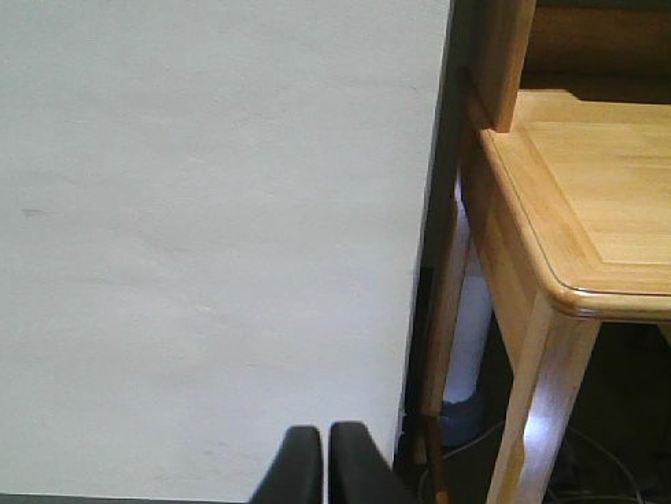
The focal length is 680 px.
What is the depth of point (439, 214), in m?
1.011
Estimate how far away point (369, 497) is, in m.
0.091
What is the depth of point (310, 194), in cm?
77.1
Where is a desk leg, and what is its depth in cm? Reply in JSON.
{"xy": [556, 349], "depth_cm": 53.7}
